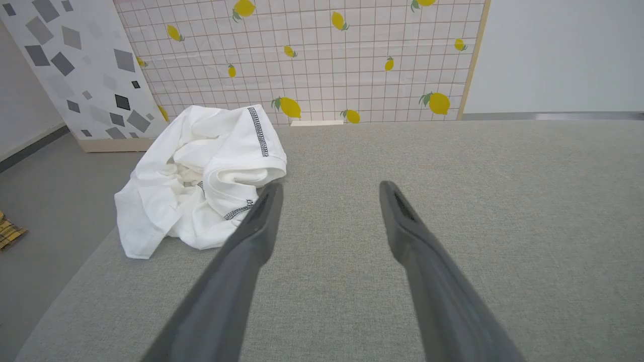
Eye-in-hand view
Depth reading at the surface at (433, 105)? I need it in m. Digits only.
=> 0.944
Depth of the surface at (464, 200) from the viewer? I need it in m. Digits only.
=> 0.292
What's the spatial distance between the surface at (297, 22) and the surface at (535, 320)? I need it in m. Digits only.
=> 0.917
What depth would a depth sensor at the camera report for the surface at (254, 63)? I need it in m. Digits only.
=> 0.900
